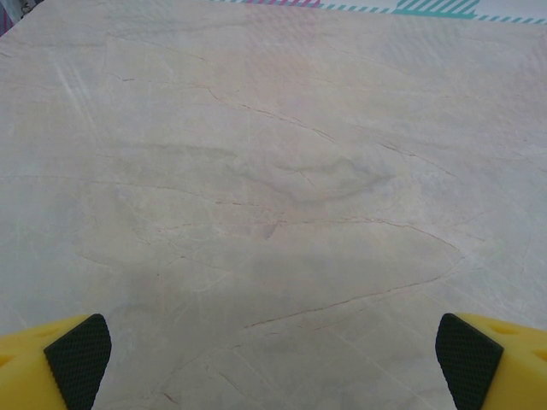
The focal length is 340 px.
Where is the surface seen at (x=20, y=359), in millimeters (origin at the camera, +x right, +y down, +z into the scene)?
(-50, 31, 67)

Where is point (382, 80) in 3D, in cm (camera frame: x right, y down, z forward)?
(9.2, -10.1, 27.0)

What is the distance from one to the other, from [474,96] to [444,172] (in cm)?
9.5

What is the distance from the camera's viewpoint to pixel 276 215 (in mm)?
185

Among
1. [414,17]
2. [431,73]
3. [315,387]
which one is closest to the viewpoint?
[315,387]

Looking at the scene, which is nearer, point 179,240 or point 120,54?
point 179,240

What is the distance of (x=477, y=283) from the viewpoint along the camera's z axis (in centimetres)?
16.4

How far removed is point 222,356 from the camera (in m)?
0.140

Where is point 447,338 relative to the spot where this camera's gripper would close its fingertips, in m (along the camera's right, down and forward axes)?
(0.047, 0.000, -0.004)

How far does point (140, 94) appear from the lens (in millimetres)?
250

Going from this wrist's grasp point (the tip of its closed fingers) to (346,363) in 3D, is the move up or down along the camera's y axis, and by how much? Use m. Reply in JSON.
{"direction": "down", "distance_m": 0.031}

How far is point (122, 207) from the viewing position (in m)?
0.186

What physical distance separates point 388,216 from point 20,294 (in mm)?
189

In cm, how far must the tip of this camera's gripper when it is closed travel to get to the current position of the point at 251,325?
5.9

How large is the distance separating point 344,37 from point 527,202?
211mm

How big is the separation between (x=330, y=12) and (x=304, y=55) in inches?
3.63

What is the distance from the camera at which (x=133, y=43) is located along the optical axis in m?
0.296

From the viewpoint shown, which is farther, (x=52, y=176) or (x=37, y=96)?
(x=37, y=96)

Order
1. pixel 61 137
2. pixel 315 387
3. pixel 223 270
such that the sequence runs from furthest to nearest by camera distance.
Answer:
pixel 61 137 > pixel 223 270 > pixel 315 387

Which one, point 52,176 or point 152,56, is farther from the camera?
point 152,56

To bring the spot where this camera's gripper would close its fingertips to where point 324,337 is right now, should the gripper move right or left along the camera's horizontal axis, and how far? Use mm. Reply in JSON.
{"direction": "right", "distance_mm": 24}

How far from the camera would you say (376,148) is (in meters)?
0.221

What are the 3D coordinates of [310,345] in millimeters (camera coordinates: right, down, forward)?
(18, 60, 144)

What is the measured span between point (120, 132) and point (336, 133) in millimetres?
145

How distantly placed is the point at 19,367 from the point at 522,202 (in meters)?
0.241

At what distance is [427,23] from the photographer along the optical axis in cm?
33.5

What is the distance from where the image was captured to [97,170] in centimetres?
20.2
